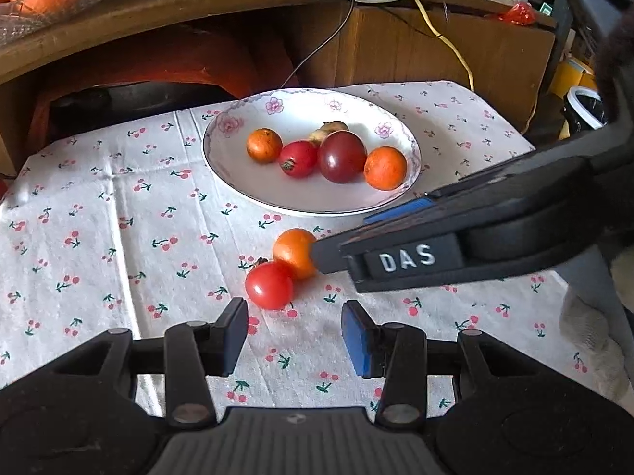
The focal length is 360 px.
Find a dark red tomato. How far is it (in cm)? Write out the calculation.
Location: (269, 281)
Endpoints: (245, 289), (292, 283)
Size in pixels = sqrt((292 - 245)^2 + (289 - 283)^2) = 47 px
Real size: about 2.9 cm
Depth = focal length * real size / size in pixels = 360 * 2.9 / 47 = 22.2 cm
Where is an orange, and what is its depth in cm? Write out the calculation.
Location: (291, 249)
Endpoints: (293, 228), (294, 278)
Size in pixels = sqrt((294 - 293)^2 + (278 - 228)^2) = 50 px
Real size: about 3.1 cm
Depth = focal length * real size / size in pixels = 360 * 3.1 / 50 = 22.3 cm
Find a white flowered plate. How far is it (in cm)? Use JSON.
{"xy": [296, 112], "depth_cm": 35.2}
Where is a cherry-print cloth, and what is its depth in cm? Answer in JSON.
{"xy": [118, 227], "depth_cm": 25.3}
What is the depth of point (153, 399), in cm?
16.9
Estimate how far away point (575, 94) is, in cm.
49.4
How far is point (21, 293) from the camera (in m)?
0.201
